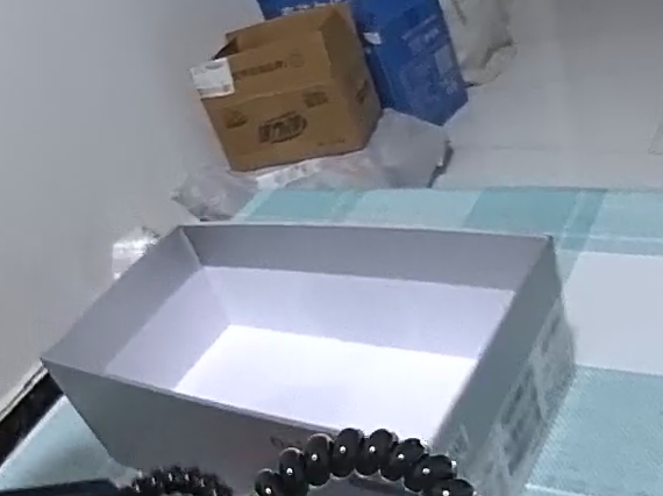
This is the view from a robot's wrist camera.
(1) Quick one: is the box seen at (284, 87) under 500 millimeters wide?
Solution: Yes
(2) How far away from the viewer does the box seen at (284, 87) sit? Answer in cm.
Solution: 113.7 centimeters
